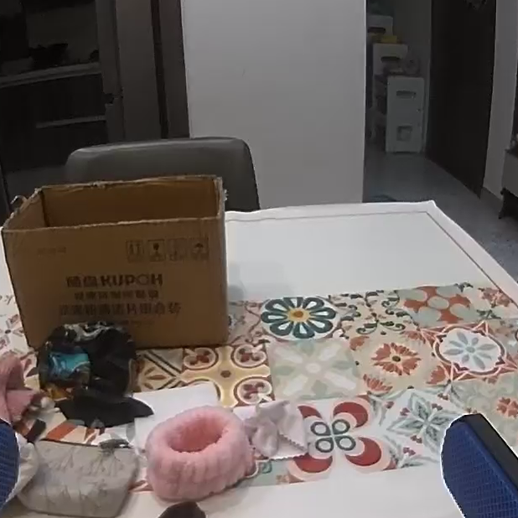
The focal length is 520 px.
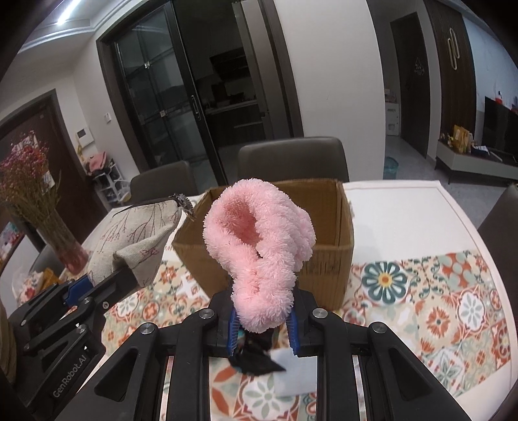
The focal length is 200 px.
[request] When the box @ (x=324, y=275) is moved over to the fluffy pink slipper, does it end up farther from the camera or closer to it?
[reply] Closer.
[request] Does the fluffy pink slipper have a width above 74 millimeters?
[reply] No.
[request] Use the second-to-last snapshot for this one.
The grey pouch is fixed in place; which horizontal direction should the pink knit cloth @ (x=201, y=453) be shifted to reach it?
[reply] Left.
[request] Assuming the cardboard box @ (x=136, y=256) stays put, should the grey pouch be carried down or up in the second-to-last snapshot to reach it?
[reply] Up.
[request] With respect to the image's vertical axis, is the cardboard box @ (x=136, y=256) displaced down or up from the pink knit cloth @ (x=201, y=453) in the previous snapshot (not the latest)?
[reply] Up.
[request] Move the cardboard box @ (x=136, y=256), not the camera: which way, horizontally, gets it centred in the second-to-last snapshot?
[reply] Right.
